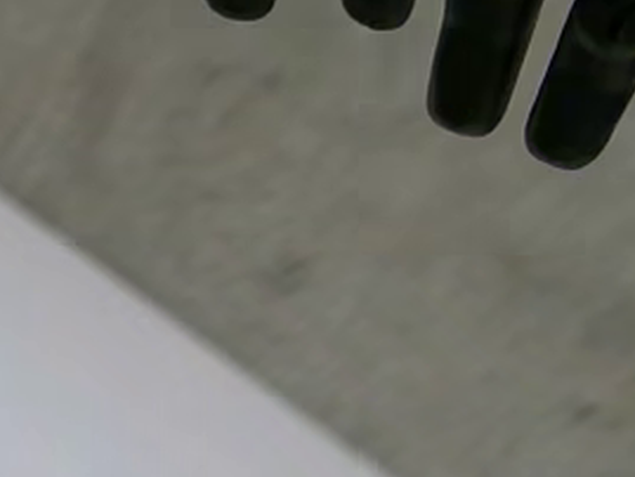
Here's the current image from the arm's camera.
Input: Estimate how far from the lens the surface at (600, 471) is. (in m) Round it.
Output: 0.58 m
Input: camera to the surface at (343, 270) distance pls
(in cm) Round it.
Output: 61 cm
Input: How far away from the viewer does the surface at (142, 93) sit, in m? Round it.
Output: 0.63 m
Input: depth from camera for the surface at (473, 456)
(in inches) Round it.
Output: 23 in
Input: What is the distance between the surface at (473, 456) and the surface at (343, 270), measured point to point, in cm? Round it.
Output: 14 cm
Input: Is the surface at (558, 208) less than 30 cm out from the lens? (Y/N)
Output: N
